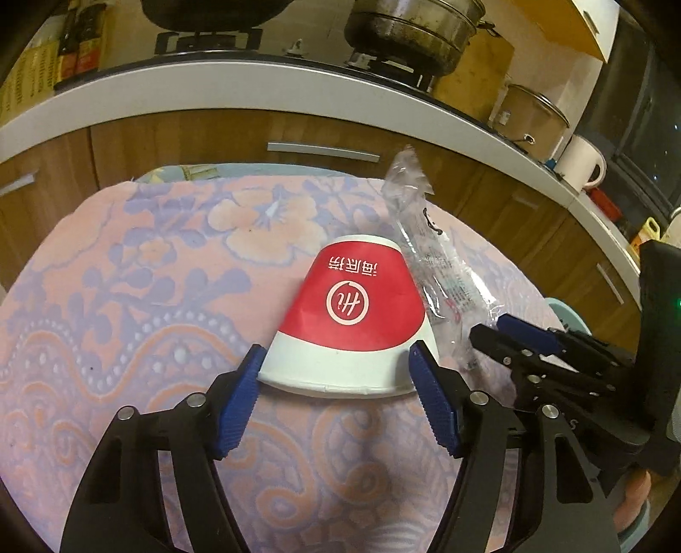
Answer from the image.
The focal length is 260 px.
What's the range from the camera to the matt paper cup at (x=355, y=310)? 11.6 centimeters
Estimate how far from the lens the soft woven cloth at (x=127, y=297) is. 11.5 centimeters
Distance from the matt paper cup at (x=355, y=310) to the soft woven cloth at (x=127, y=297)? 13.0 centimeters
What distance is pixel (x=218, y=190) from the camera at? 18.5 centimeters
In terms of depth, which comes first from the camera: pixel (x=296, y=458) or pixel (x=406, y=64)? Pixel (x=296, y=458)
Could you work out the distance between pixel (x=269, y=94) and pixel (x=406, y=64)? 43.0 centimeters
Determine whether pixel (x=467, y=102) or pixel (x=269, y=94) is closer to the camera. Pixel (x=269, y=94)
